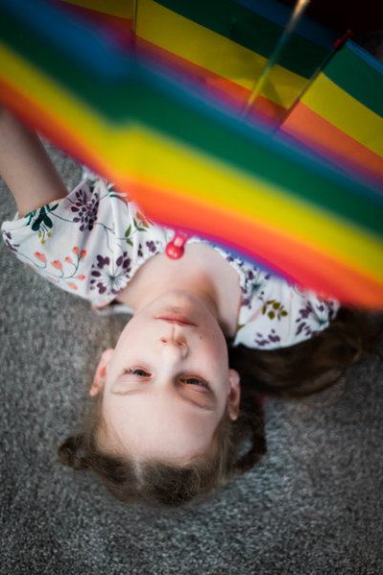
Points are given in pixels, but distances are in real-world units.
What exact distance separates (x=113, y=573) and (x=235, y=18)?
0.69 m

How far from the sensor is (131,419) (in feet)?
1.71

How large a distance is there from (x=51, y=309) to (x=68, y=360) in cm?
9

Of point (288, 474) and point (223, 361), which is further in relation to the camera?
point (288, 474)

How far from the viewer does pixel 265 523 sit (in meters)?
0.68

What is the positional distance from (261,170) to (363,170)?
0.11m

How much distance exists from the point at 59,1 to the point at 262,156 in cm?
20

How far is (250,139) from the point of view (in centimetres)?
39

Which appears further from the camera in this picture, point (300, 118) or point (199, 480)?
point (199, 480)

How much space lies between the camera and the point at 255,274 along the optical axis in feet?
2.11

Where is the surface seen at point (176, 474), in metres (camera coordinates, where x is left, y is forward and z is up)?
(0.02, 0.56, -0.23)

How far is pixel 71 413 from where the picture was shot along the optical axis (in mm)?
696

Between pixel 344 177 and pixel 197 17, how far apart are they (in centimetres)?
20

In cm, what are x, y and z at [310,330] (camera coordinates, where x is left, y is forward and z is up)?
(-18, 70, -7)

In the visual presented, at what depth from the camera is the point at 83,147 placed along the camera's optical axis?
41 cm

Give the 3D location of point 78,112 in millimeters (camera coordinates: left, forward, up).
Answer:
(90, 360, 138)

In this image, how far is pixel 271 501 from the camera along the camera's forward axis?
0.70 meters

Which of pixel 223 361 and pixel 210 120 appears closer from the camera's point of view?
pixel 210 120

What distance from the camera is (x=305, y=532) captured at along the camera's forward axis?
68 cm

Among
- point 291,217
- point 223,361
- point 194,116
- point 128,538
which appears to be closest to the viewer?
point 194,116

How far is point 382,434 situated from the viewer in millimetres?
729

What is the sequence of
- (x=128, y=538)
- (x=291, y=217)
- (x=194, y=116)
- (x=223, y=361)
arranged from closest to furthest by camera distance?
(x=194, y=116), (x=291, y=217), (x=223, y=361), (x=128, y=538)

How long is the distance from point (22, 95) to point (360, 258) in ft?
1.32
